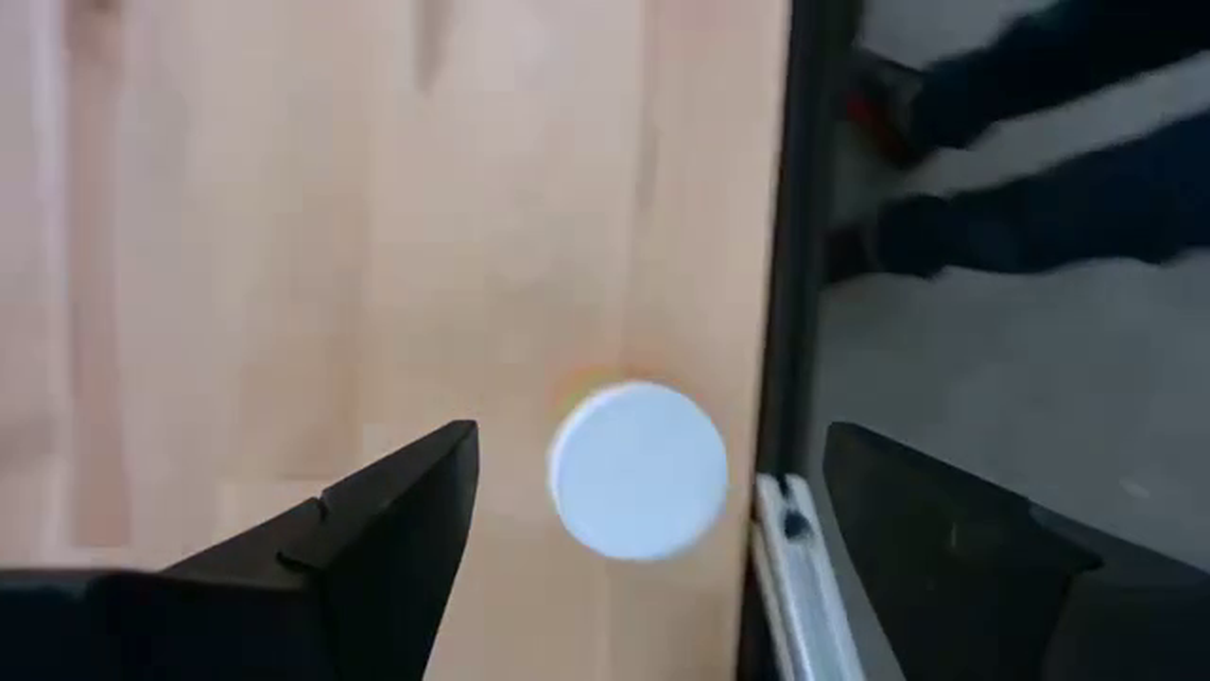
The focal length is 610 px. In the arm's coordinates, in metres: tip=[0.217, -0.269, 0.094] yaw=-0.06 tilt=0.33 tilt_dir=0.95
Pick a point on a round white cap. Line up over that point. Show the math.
Round white cap: at (636, 470)
Going straight down, the gripper lands at: (611, 401)
Offset right in the picture ≈ 0.006 m
Offset up in the picture ≈ -0.020 m
Picture right, in the arm's axes = (cos(yaw), sin(yaw)) = (cos(-0.06), sin(-0.06)) = (0.998, -0.060)
Picture up, in the arm's axes = (-sin(yaw), cos(yaw)) = (0.060, 0.998)
Move = offset right × picture right + offset up × picture up = 0.006 × (0.998, -0.060) + (-0.020) × (0.060, 0.998) = (0.005, -0.020) m
Goal = tip + move = (0.217, -0.269) + (0.005, -0.020) = (0.222, -0.289) m
Length of the move = √(0.005² + (-0.020)²) = 0.021 m
Lined up already (within 0.02 m)? 0.021 ≥ 0.02, so no
